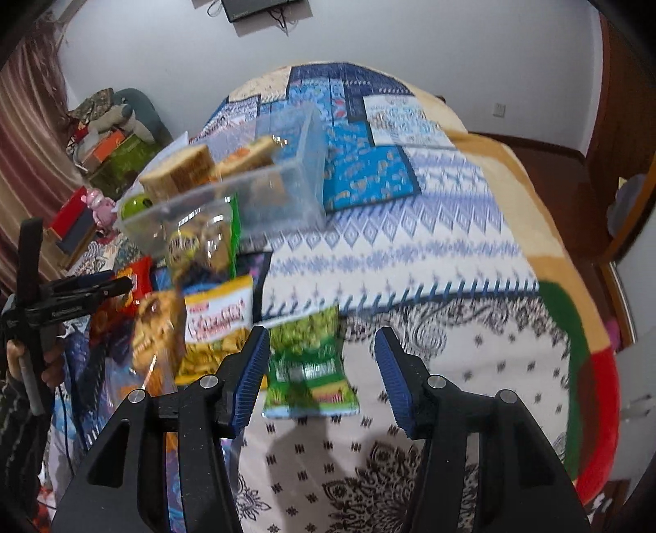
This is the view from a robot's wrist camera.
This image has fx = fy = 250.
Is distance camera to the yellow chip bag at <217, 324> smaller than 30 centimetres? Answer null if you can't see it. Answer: yes
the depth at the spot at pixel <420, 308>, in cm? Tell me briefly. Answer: The camera is separated from the spot at pixel <420, 308> by 15.4 centimetres.
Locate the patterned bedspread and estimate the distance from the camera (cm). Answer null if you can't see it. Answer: <430, 262>, 17.5 centimetres
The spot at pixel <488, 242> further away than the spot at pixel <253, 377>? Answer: yes
